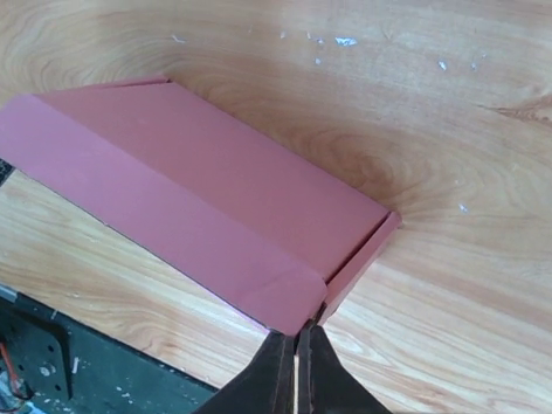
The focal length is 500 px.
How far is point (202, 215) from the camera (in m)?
0.15
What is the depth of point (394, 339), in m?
0.24
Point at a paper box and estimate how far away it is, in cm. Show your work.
Location: (273, 234)
Edge pixels: (39, 95), (353, 283)
Size in the image = √((353 − 39)² + (283 − 95)²) = 366 px
Physical size ≈ 12.4 cm
Depth = focal length × physical size / size in the image = 500 × 12.4 / 366 = 16.9 cm
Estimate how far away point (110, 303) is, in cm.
33.0
